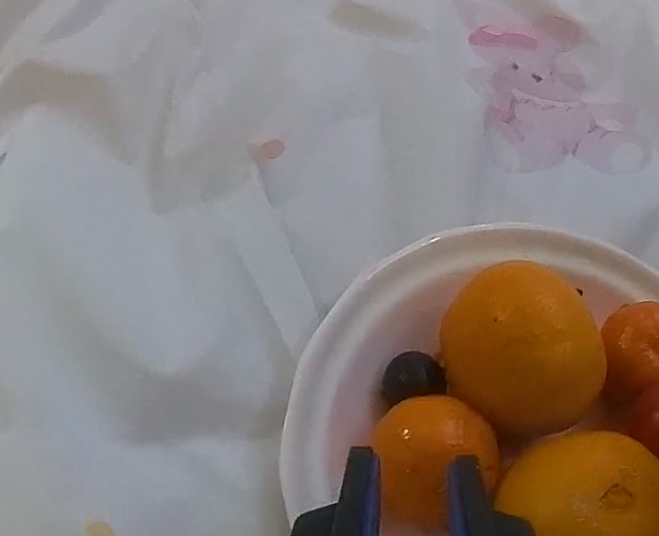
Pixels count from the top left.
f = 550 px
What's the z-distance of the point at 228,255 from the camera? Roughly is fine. 0.22 metres
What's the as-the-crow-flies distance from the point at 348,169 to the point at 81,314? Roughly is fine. 0.13 metres
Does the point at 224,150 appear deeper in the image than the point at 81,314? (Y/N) Y
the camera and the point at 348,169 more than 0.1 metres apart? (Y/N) Y
